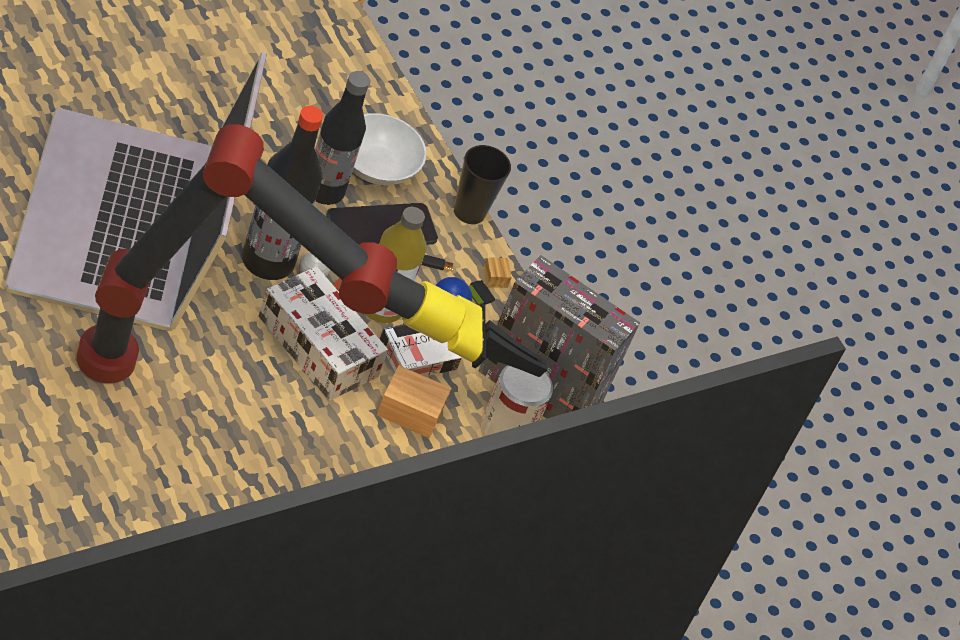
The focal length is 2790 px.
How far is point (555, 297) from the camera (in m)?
3.695
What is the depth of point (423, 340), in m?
3.816
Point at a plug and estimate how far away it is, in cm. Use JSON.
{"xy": [437, 263], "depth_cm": 393.7}
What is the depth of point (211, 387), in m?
3.712
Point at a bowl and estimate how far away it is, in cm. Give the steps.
Pixel: (389, 151)
Edge pixels: (361, 145), (425, 158)
Apparent size = √((425 - 361)² + (158 - 145)²) = 65 px
Actual size ≈ 9.8 cm
Depth = focal length · actual size / apparent size = 2790 · 9.8 / 65 = 420.6 cm
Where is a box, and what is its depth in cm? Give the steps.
Pixel: (417, 351)
Edge pixels: (380, 339), (452, 370)
Apparent size = √((452 - 380)² + (370 - 339)²) = 78 px
Actual size ≈ 10.7 cm
Depth = focal length · actual size / apparent size = 2790 · 10.7 / 78 = 382.7 cm
